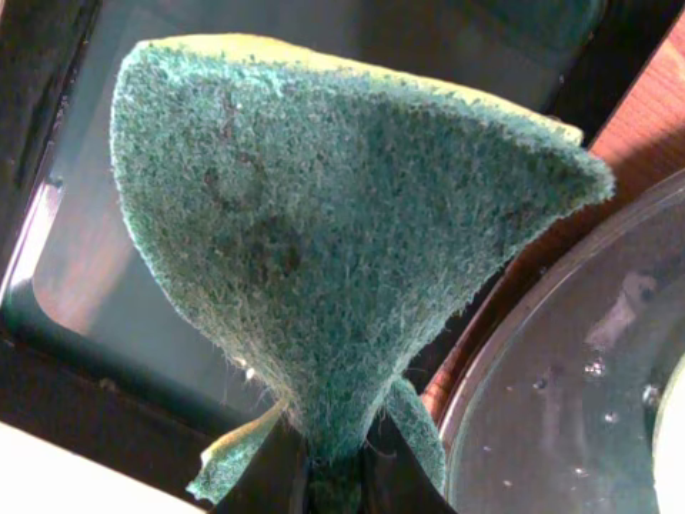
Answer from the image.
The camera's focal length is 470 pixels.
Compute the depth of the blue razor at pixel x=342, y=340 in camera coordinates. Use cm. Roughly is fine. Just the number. Not in frame.
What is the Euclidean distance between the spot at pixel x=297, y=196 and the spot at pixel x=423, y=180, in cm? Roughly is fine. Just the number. 2
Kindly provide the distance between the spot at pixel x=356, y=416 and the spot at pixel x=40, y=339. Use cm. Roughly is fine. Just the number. 20
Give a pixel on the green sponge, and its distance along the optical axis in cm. x=331, y=244, 7 centimeters
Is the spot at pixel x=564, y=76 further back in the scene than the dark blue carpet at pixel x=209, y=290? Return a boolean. No dark blue carpet in view.
